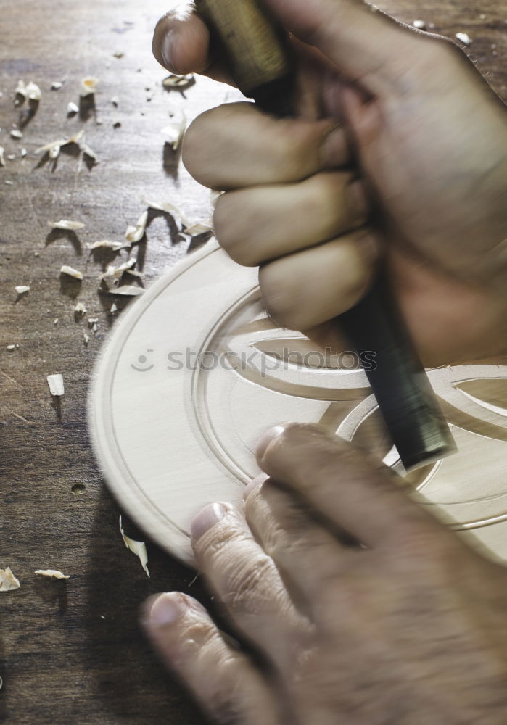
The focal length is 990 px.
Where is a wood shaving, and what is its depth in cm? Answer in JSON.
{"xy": [63, 142], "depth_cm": 31.9}
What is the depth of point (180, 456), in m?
0.235
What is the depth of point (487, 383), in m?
0.255
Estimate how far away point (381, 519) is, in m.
0.196
